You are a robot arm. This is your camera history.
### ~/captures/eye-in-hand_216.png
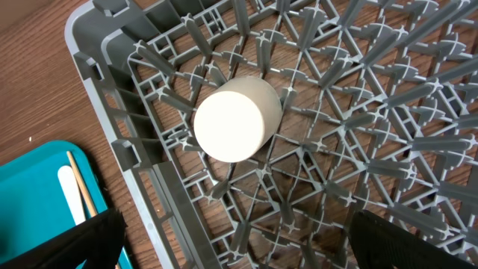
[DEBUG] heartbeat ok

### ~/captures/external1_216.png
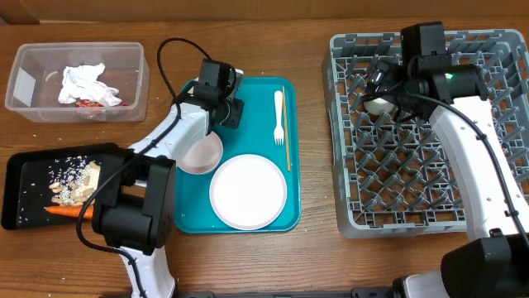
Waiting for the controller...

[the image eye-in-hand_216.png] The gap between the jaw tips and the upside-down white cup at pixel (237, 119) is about 9.9 centimetres.
